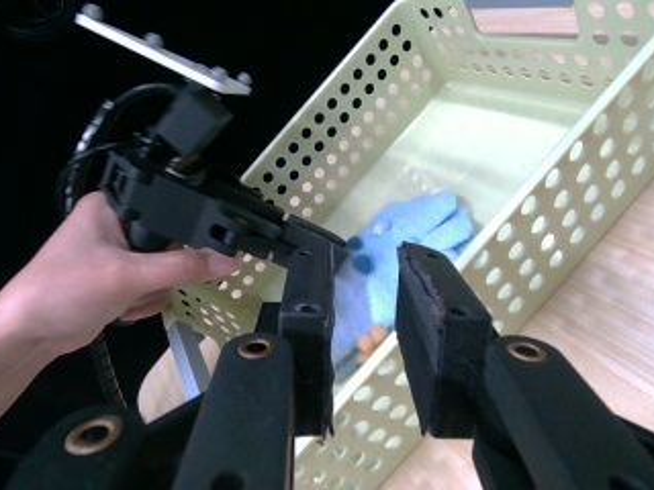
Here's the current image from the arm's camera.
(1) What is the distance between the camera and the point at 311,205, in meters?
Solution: Roughly 0.365 m.
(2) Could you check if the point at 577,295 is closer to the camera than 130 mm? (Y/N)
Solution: N.
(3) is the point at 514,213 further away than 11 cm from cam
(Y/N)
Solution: Y.
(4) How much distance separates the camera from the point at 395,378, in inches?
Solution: Roughly 7.5 in.
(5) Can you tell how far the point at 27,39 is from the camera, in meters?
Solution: Roughly 0.684 m.
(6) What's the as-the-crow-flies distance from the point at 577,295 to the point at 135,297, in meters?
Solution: Roughly 0.230 m.
